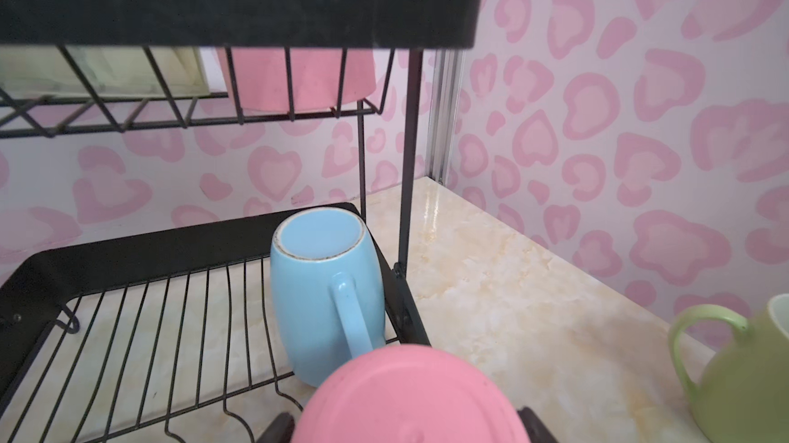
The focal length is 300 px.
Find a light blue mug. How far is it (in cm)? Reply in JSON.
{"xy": [325, 273], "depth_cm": 18.1}
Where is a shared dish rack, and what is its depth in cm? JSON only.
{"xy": [123, 336], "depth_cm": 25.9}
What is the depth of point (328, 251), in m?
0.183
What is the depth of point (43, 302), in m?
0.255
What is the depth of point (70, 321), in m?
0.269
